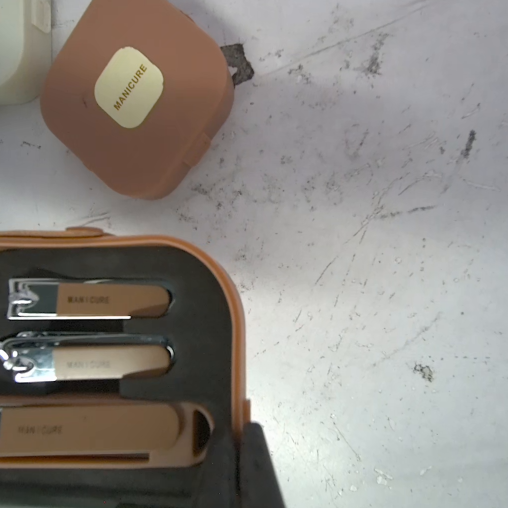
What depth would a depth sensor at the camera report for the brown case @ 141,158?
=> Around 8.3 inches.
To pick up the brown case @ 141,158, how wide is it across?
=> Around 4.4 inches.
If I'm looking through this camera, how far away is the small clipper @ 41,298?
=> Around 3.8 inches.
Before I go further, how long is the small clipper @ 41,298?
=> Around 1.9 inches.
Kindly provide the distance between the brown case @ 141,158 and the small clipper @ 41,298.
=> Around 5.2 inches.
